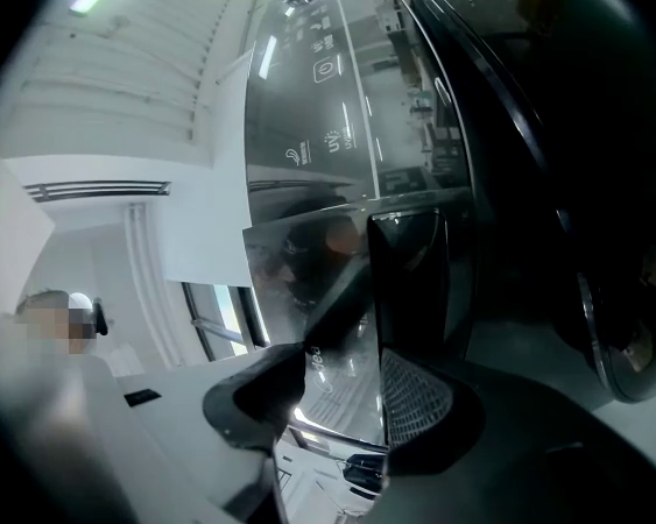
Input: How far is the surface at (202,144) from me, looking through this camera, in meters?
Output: around 1.43m
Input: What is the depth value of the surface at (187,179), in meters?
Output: around 1.57m
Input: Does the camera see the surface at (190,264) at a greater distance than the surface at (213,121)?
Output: yes
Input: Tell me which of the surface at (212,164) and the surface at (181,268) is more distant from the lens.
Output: the surface at (181,268)
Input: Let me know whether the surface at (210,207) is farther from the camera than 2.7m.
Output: no
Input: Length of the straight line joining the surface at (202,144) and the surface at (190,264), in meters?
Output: around 1.41m
